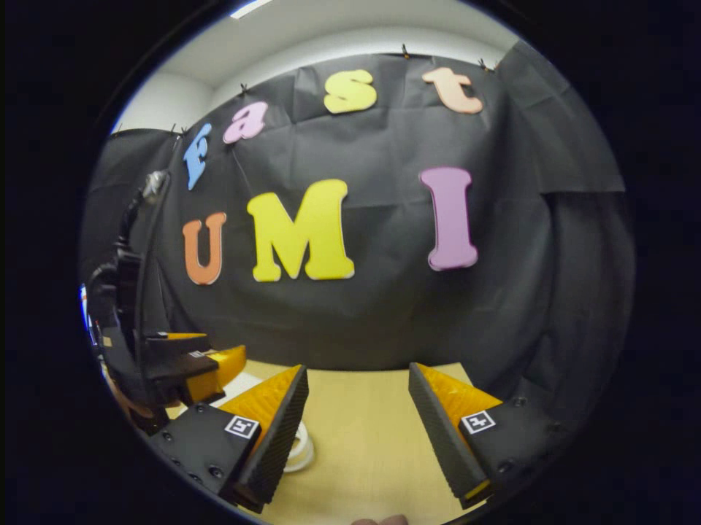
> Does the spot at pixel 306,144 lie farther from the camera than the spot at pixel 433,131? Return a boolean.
true
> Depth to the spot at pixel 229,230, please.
approximately 825 mm
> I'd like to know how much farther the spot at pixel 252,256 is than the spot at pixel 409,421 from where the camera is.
approximately 360 mm
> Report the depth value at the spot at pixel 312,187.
approximately 706 mm
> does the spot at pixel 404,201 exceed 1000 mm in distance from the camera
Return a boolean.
false
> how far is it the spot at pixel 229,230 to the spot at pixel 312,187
approximately 402 mm
